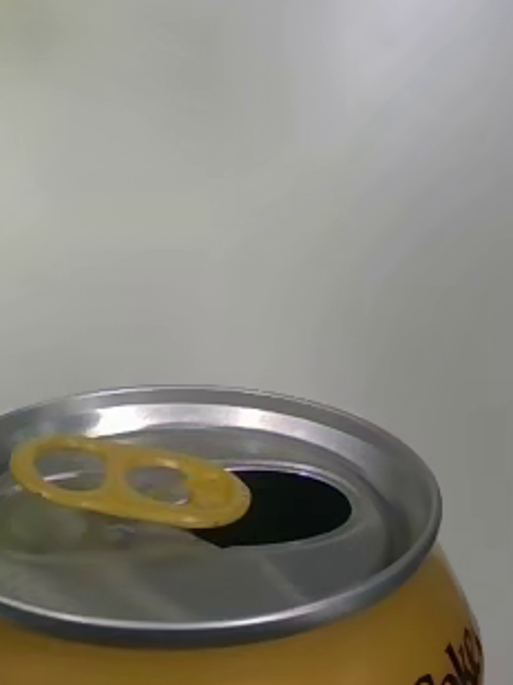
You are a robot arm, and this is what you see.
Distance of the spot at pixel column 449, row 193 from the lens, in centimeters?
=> 50.1 cm
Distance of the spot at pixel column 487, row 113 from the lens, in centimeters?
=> 52.8 cm
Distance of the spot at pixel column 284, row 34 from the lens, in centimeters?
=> 52.2 cm
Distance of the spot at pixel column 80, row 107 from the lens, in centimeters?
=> 47.4 cm
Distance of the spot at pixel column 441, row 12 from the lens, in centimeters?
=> 55.2 cm
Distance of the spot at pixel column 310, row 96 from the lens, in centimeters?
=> 50.8 cm
